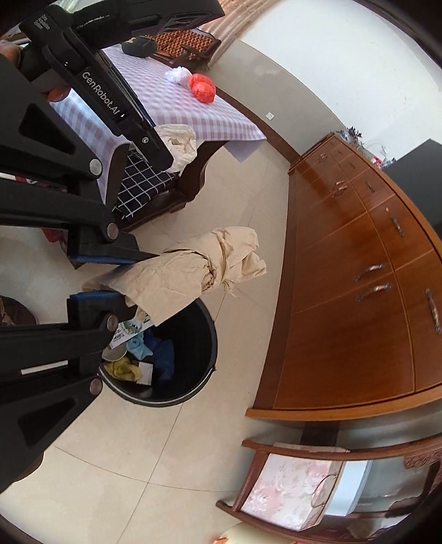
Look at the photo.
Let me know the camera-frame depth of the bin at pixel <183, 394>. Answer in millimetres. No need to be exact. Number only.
313
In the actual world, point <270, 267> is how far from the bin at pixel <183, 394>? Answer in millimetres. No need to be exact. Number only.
838
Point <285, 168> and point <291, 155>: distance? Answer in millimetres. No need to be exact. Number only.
461
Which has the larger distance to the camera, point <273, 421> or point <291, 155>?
point <291, 155>
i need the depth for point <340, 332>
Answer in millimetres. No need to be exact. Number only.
535
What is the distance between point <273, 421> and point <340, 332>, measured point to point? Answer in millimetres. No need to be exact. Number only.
380
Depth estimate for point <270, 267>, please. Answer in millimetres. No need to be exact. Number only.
1029
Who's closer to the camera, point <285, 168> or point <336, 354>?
point <336, 354>
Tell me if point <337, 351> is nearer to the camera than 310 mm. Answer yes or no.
No
